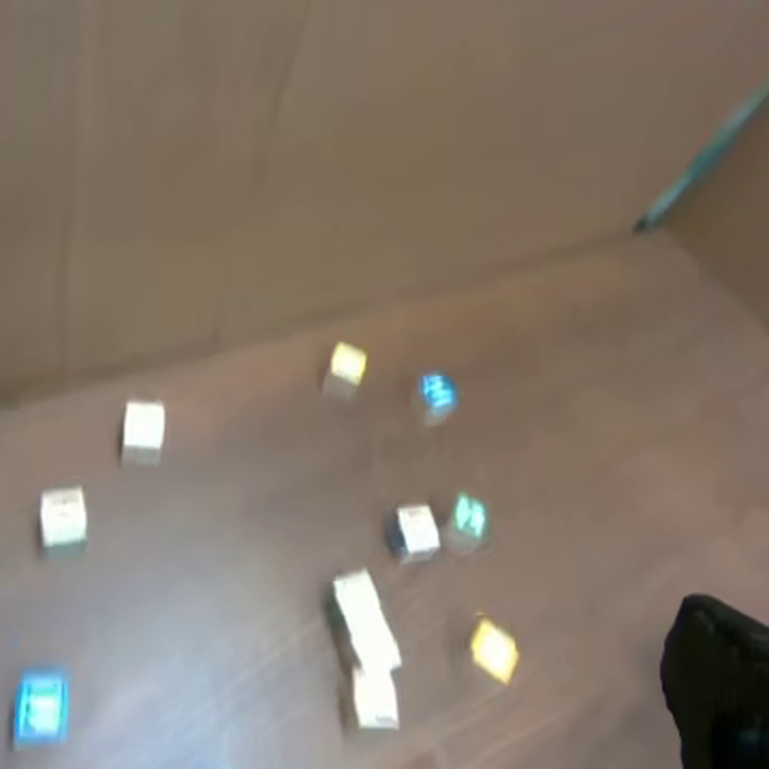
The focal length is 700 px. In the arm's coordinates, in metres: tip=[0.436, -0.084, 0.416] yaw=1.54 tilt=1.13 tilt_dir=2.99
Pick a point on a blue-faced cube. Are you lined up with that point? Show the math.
Blue-faced cube: pixel (43, 691)
Spot straight below the gripper: below the image
Error right in the image ≈ -0.056 m
Error up in the image ≈ 0.082 m
Image right, in the arm's axes = (cos(yaw), sin(yaw)) = (cos(1.54), sin(1.54)) = (0.031, 1.000)
Image up, in the arm's axes = (-sin(yaw), cos(yaw)) = (-1.000, 0.031)
Move = error right × image right + error up × image up = -0.056 × (0.031, 1.000) + 0.082 × (-1.000, 0.031) = (-0.084, -0.053) m
Target = tip + move = (0.436, -0.084) + (-0.084, -0.053) = (0.352, -0.137) m
Length of the move = √((-0.084)² + (-0.053)²) = 0.099 m
Lined up (within 0.02 m)? 0.099 ≥ 0.02, so no
